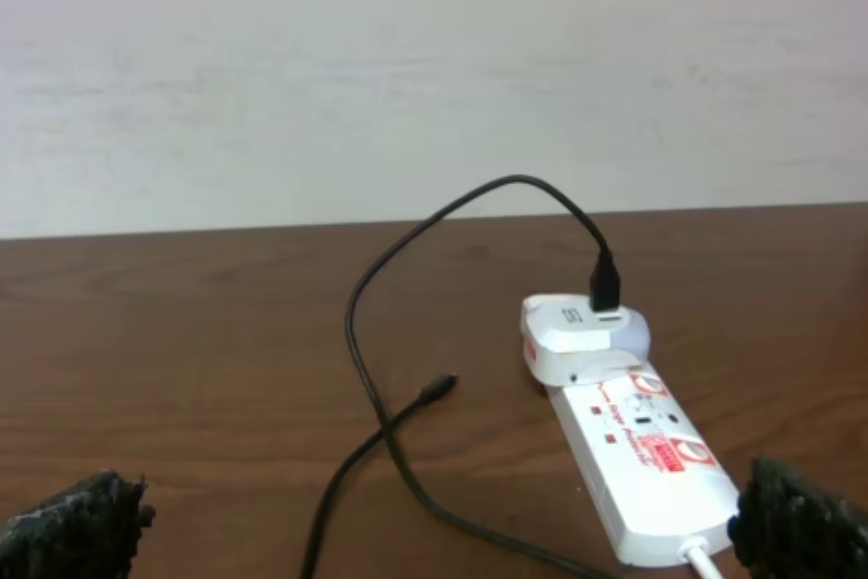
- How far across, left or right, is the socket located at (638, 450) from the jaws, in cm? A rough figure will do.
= right by 11
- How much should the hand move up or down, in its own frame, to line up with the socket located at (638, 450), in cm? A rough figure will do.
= down by 12
